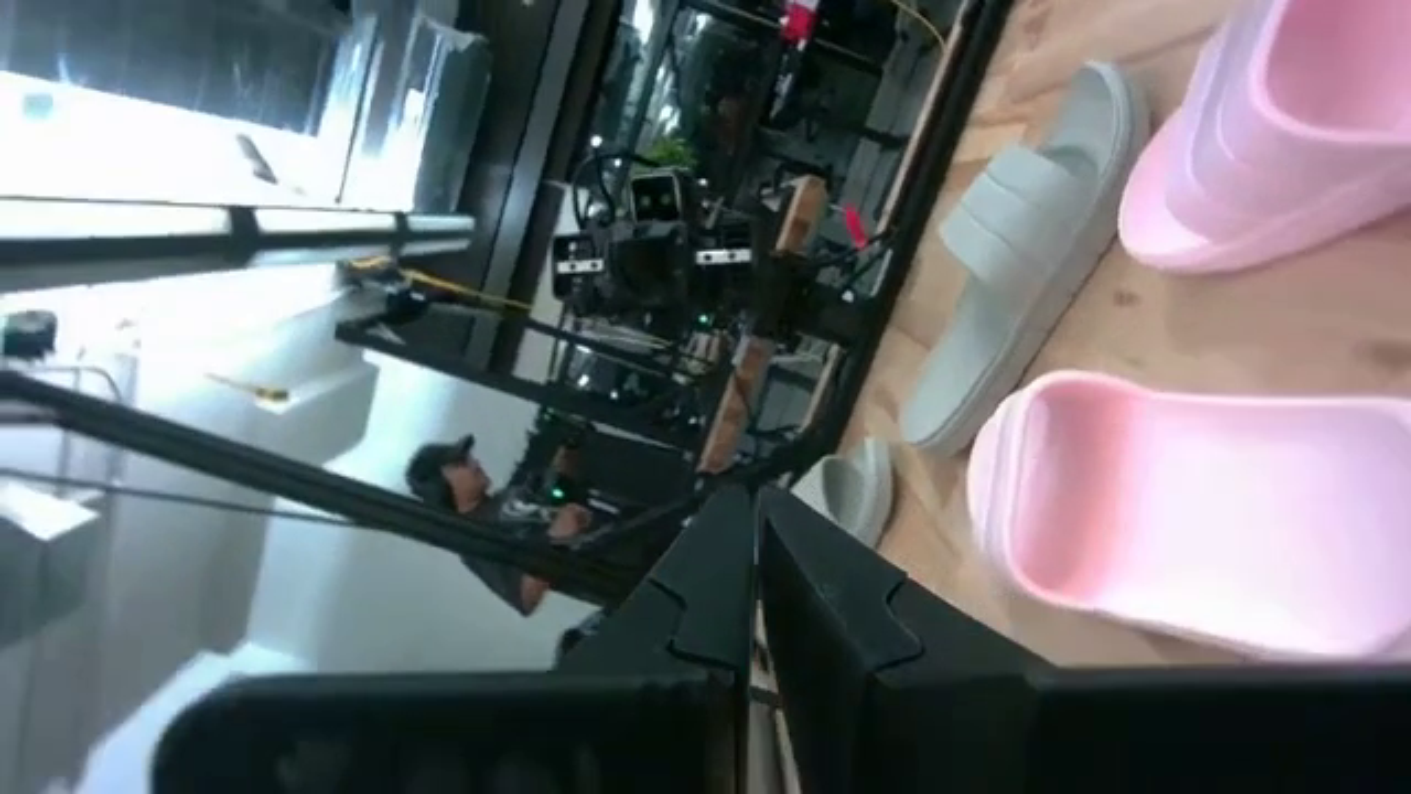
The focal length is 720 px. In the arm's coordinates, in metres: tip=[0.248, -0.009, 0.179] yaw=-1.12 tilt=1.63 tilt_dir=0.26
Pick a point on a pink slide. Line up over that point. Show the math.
Pink slide: pixel (1187, 514)
Going straight down, the gripper lands: right of the picture
Error right in the picture ~ 0.005 m (measured in the arm's xy plane; from this camera angle, the point appears left of the landing spot)
Error up in the picture ~ 0.163 m
Picture right, in the arm's axes = (cos(yaw), sin(yaw)) = (cos(-1.12), sin(-1.12)) = (0.436, -0.900)
Picture up, in the arm's axes = (-sin(yaw), cos(yaw)) = (0.900, 0.436)
Move = error right * picture right + error up * picture up = 0.005 * (0.436, -0.900) + 0.163 * (0.900, 0.436) = (0.149, 0.067) m
Target = tip + move = (0.248, -0.009) + (0.149, 0.067) = (0.397, 0.058) m
Distance to move = sqrt(0.149**2 + 0.067**2) = 0.163 m
Lined up before the move (within 0.02 m)? 0.163 >= 0.02, so no
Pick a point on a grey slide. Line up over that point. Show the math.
Grey slide: pixel (1030, 223)
Going straight down, the gripper lands: right of the picture
Error right in the picture ~ 0.116 m (measured in the arm's xy plane; from this camera angle, the point appears left of the landing spot)
Error up in the picture ~ 0.298 m
Picture right, in the arm's axes = (cos(yaw), sin(yaw)) = (cos(-1.12), sin(-1.12)) = (0.436, -0.900)
Picture up, in the arm's axes = (-sin(yaw), cos(yaw)) = (0.900, 0.436)
Move = error right * picture right + error up * picture up = 0.116 * (0.436, -0.900) + 0.298 * (0.900, 0.436) = (0.319, 0.026) m
Target = tip + move = (0.248, -0.009) + (0.319, 0.026) = (0.567, 0.017) m
Distance to move = sqrt(0.319**2 + 0.026**2) = 0.320 m
Lined up before the move (within 0.02 m)? 0.320 >= 0.02, so no
